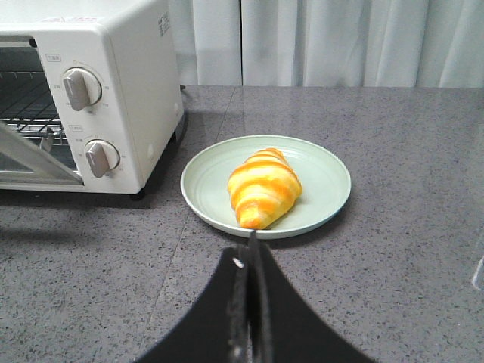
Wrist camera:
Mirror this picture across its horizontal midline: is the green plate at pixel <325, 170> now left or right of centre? right
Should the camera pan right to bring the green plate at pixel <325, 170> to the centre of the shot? yes
